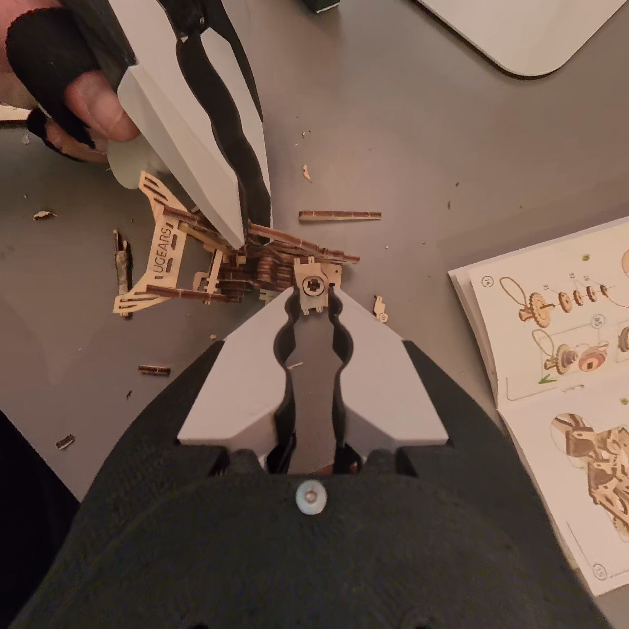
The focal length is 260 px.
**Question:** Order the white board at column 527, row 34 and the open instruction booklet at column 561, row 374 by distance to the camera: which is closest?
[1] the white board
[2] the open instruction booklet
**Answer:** 2

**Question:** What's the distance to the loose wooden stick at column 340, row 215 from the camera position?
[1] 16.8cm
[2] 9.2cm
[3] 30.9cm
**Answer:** 1

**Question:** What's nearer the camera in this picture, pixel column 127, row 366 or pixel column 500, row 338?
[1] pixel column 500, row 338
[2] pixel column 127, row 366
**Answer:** 1

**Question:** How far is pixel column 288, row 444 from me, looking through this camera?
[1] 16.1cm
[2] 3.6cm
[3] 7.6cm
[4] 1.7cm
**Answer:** 1

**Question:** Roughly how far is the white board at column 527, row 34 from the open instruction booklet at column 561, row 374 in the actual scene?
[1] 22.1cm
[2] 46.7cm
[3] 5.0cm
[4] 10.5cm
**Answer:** 1

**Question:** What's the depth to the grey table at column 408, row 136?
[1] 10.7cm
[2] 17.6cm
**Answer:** 2

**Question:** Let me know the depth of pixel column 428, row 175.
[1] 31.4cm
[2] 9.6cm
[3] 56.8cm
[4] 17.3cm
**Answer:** 4

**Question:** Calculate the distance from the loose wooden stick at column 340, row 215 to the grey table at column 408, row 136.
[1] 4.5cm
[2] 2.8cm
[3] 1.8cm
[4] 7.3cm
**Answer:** 4

